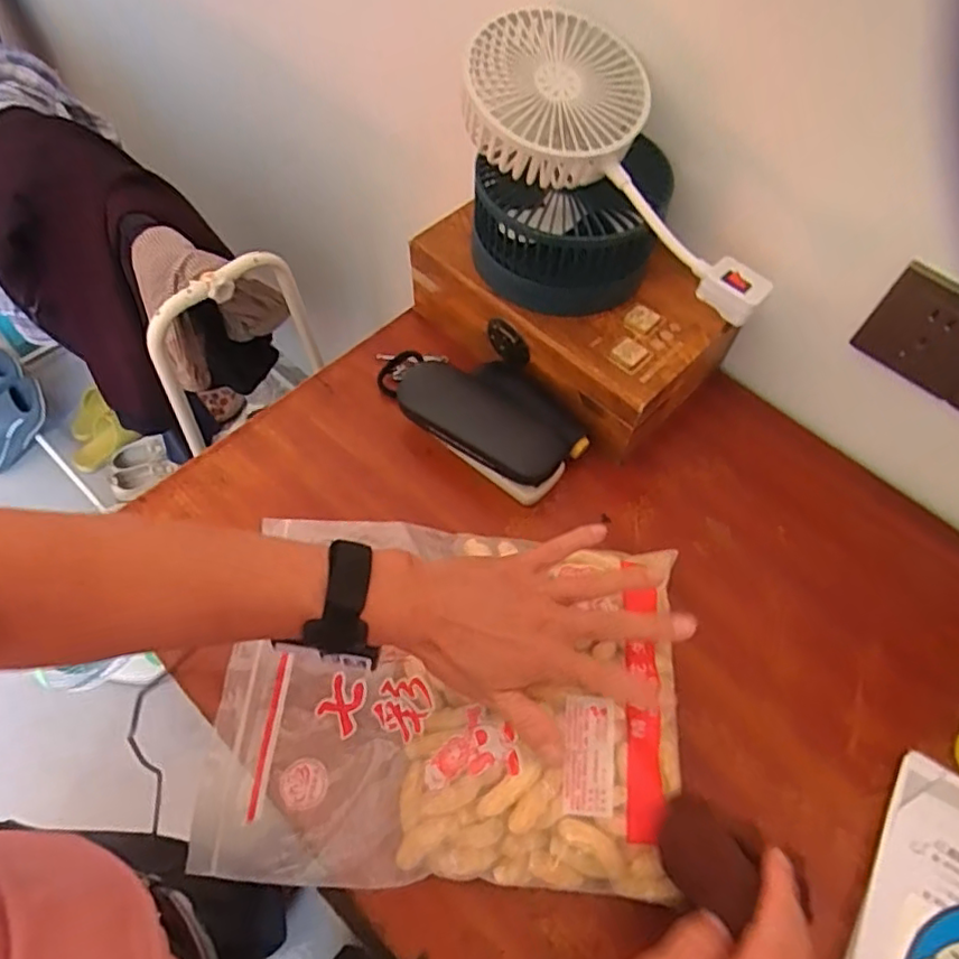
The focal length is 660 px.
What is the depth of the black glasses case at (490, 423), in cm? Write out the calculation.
Edge pixels: (413, 365), (570, 459)
Actual span ≈ 16.6 cm
Span in the image = sqrt((570 - 413)^2 + (459 - 365)^2) = 183 px
Distance = focal length * actual span / span in the image = 660 * 16.6 / 183 = 59.9 cm
